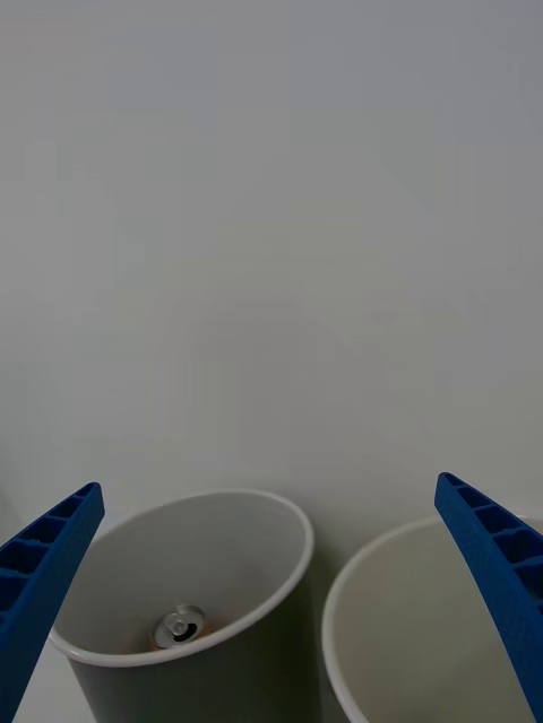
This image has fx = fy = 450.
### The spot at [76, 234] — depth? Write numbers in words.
Forty-nine centimetres

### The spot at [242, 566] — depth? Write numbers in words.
Forty centimetres

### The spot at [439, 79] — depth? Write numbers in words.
Twenty-nine centimetres

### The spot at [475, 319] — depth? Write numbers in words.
Twenty-nine centimetres

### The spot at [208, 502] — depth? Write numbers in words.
Forty-three centimetres

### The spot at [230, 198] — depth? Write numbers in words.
Thirty-eight centimetres

